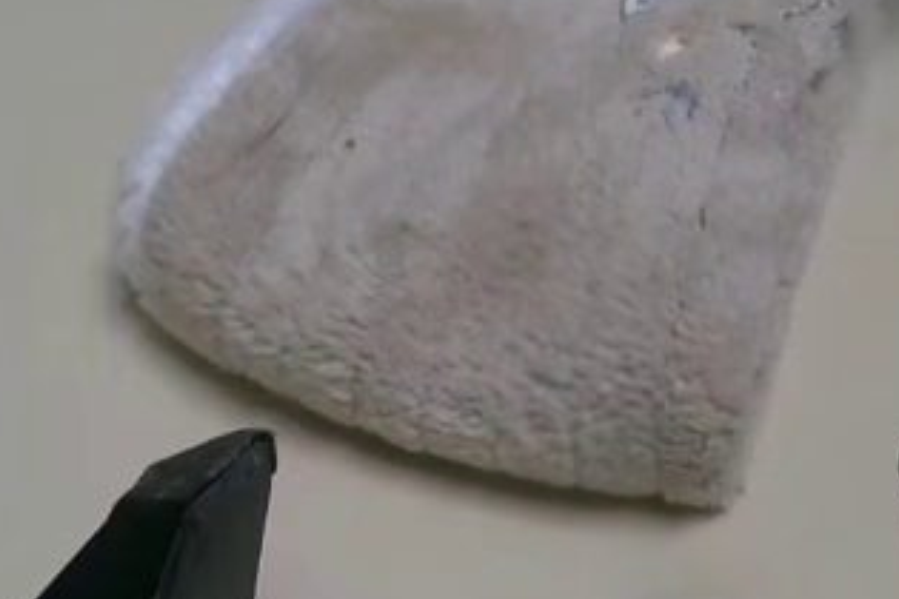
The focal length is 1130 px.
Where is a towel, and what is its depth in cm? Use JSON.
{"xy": [523, 272], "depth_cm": 19.3}
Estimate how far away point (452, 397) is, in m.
0.194
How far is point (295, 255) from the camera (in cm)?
20.1
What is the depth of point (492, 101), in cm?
21.7
